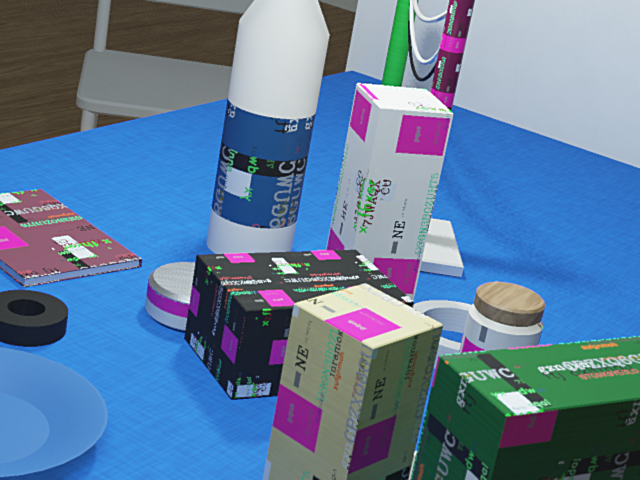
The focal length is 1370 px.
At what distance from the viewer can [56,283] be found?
1.26 metres

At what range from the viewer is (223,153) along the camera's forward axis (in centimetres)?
135.5

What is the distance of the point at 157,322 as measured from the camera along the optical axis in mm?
1215

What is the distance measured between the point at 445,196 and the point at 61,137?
46.5cm

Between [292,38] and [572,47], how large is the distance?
75.4 cm

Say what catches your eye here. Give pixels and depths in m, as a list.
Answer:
- book [54,242]: 1.319 m

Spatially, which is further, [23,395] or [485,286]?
[485,286]

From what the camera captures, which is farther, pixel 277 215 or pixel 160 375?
pixel 277 215

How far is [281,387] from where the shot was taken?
2.876ft

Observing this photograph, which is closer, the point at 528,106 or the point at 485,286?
the point at 485,286

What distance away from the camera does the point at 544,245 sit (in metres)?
1.57

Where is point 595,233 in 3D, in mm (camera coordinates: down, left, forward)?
(-8, -327, 1633)

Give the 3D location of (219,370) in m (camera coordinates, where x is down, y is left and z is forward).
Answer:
(0.107, 0.083, 1.129)

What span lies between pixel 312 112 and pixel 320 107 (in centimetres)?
59.0

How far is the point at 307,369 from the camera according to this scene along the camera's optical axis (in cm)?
85.8

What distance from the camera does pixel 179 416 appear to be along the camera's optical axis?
1.07 meters

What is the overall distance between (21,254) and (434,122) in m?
0.40

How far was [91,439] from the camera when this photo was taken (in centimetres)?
98.2
